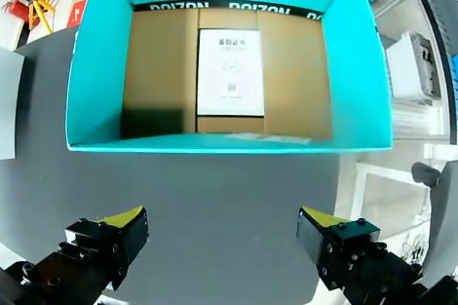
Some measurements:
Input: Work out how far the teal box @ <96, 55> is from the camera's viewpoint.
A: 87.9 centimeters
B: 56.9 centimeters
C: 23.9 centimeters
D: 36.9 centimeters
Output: C
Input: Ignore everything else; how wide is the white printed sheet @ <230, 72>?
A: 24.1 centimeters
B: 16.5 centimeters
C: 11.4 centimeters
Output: C
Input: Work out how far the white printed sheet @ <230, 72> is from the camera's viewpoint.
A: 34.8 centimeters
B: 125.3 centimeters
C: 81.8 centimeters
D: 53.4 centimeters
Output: A
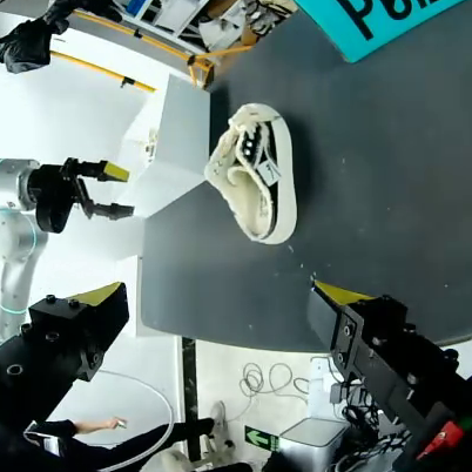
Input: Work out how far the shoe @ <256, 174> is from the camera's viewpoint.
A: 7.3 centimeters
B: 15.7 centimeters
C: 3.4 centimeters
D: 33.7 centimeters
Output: D
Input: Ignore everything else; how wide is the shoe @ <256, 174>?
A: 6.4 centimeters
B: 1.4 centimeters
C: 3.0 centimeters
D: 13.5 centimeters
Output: D
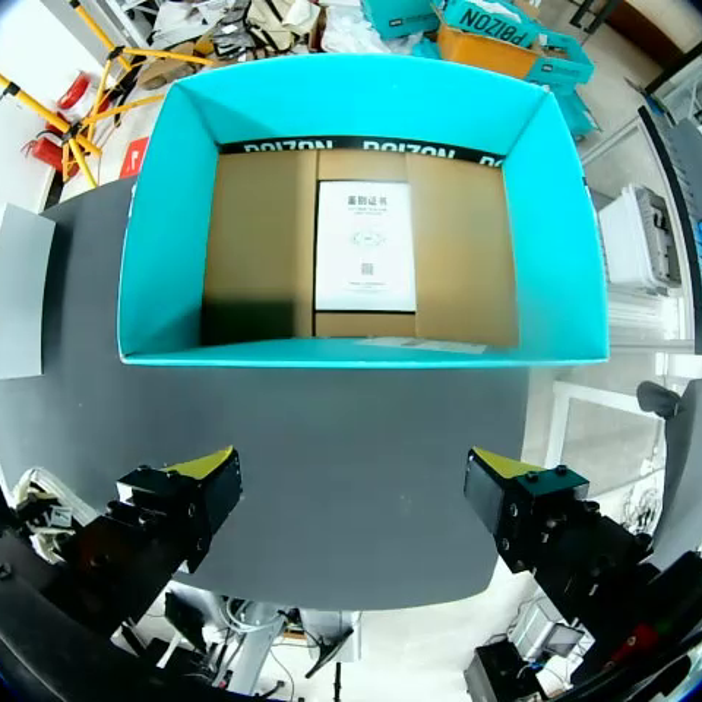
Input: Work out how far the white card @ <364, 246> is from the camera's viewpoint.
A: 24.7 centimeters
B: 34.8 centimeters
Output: B
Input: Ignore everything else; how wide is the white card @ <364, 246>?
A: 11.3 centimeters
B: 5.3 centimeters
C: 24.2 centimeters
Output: A
